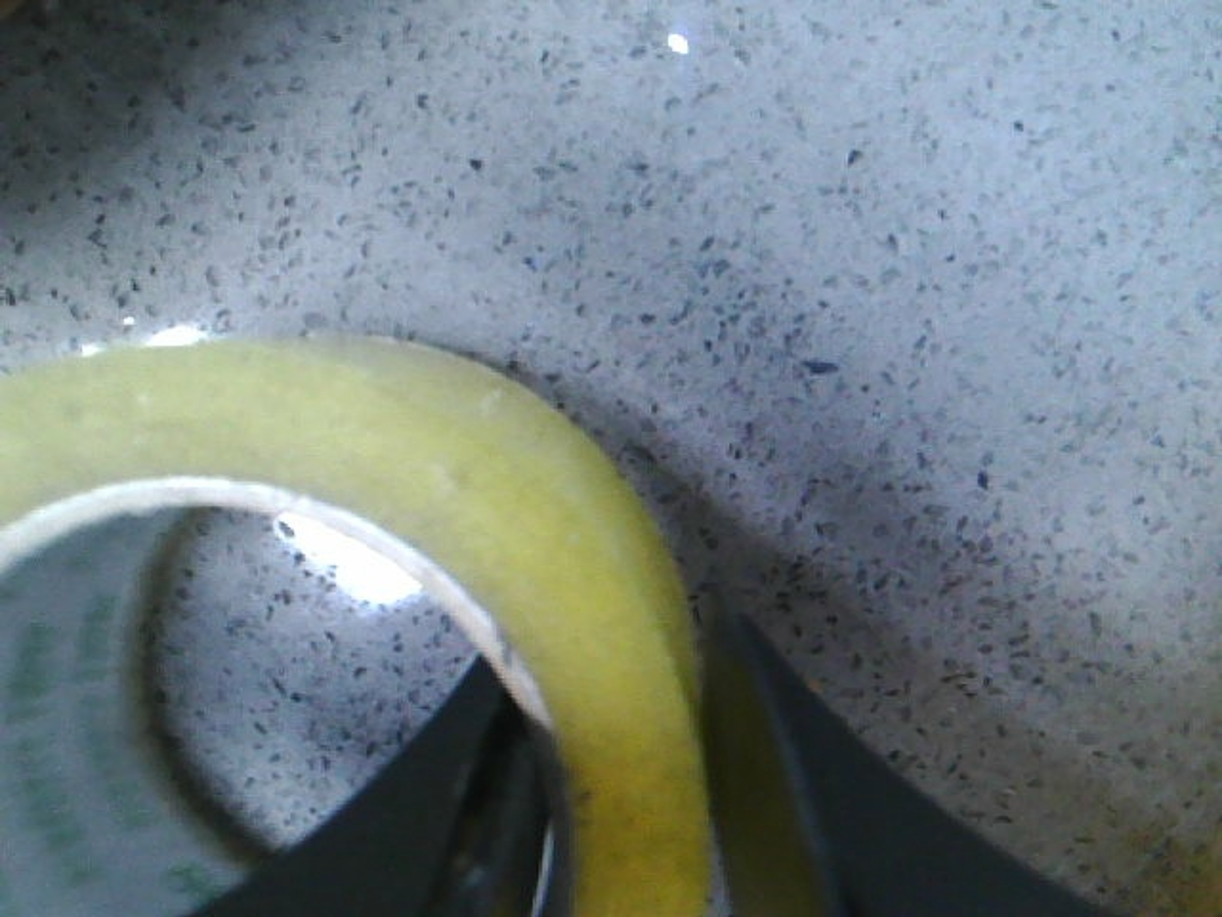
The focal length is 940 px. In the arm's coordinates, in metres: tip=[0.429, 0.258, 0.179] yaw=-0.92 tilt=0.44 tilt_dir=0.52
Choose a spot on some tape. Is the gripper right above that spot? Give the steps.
Tape: pixel (409, 447)
Spot straight below the gripper: (629, 694)
Gap right in the image ~ -0.023 m
Gap up in the image ~ 0.029 m
Image right, in the arm's axes = (cos(yaw), sin(yaw)) = (cos(-0.92), sin(-0.92)) = (0.606, -0.796)
Image up, in the arm's axes = (-sin(yaw), cos(yaw)) = (0.796, 0.606)
Move = gap right * image right + gap up * image up = -0.023 * (0.606, -0.796) + 0.029 * (0.796, 0.606) = (0.009, 0.036) m
New position = tip + move = (0.429, 0.258) + (0.009, 0.036) = (0.438, 0.294) m
Distance to move = sqrt(0.009**2 + 0.036**2) = 0.037 m
Lined up (within 0.02 m)? 0.037 >= 0.02, so no
